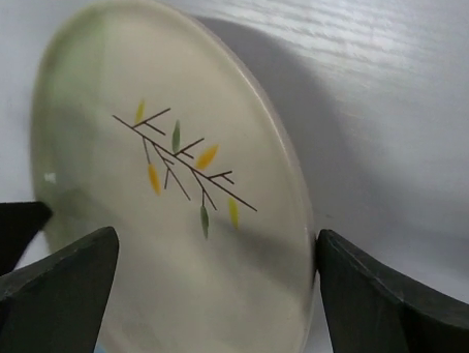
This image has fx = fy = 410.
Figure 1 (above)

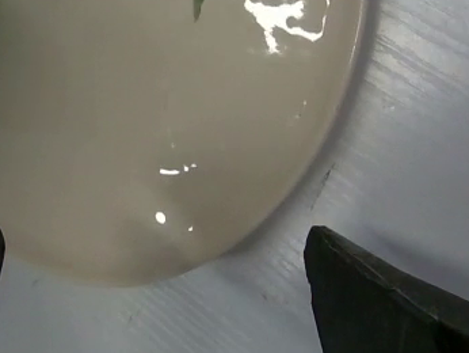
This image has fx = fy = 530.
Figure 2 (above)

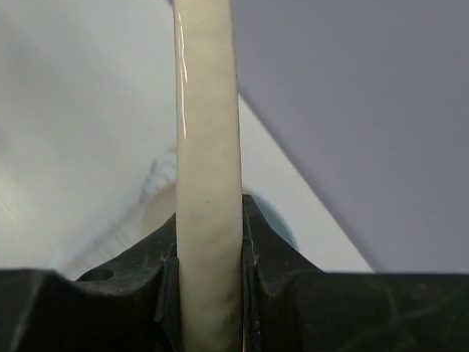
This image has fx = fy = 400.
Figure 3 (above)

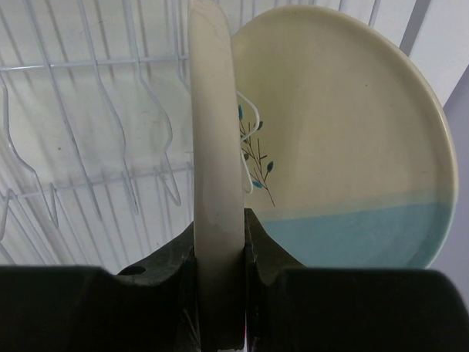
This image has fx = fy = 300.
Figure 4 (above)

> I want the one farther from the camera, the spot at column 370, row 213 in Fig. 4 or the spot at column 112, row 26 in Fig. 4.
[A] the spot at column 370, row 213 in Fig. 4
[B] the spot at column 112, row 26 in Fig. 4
B
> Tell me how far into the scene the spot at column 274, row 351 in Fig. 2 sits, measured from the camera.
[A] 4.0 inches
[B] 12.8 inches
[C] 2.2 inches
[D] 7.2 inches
D
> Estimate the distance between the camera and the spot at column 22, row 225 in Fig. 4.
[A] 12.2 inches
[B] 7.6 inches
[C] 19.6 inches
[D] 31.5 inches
A
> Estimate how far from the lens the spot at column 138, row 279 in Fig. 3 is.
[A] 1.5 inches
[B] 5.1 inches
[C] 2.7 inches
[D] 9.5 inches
C
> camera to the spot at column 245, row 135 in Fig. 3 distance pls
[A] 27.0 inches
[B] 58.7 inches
A
